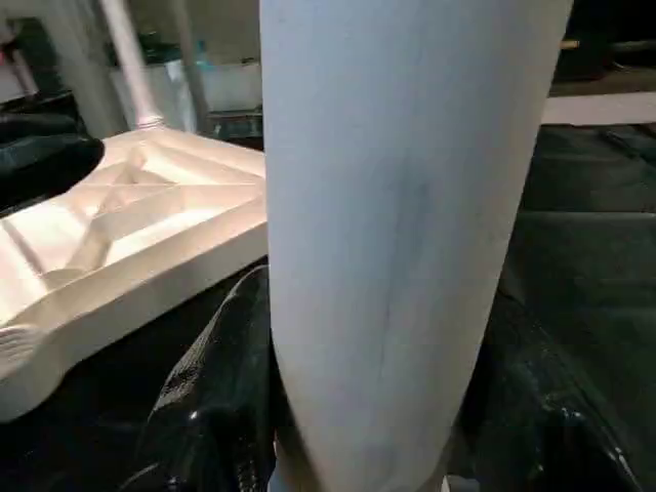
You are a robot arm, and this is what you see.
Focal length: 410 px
Q: Say the depth of the leg at (399,235). (Unit: centimeters) Roughly is fine. Spell it out.
A: Five centimetres.
Q: How far does the camera sit from the spot at pixel (362,451) (centimeters)? Roughly is fine. Spell it out.
A: Seven centimetres.
Q: Work out how far the spot at pixel (549,322) is from the leg at (399,235). (Unit: centimeters) Roughly is fine. Spell it out.
A: Thirty centimetres.
